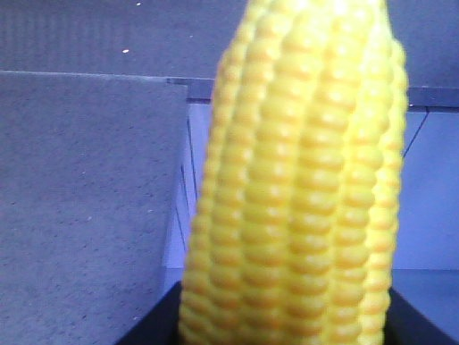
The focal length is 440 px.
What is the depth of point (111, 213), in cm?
51.5
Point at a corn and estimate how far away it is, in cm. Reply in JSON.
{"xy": [287, 281], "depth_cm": 8.2}
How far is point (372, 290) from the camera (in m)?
0.089
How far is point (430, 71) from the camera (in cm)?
69.8
